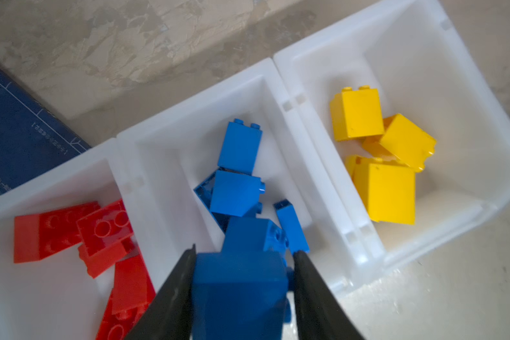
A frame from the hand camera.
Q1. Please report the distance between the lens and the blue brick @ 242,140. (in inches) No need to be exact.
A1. Approximately 7 in.

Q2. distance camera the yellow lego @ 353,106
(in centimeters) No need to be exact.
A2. Estimated at 19 cm.

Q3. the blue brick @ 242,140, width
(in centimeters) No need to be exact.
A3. 3 cm wide.

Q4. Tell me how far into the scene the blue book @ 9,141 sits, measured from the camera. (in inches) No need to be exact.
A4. It's about 9 in away.

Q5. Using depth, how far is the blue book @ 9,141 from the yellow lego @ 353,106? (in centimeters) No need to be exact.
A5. approx 34 cm

